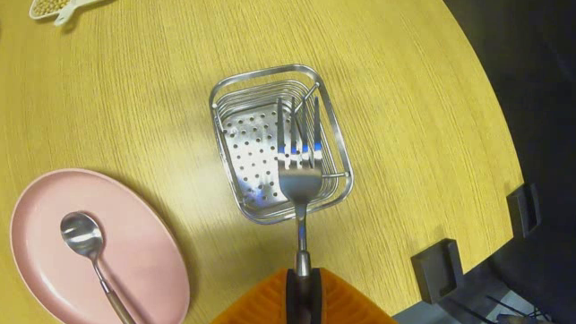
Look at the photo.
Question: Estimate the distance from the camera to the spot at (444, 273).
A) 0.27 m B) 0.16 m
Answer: A) 0.27 m

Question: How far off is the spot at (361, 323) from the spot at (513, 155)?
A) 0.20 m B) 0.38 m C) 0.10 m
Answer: B) 0.38 m

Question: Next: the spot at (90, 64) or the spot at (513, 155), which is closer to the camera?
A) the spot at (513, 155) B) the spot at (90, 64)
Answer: B) the spot at (90, 64)

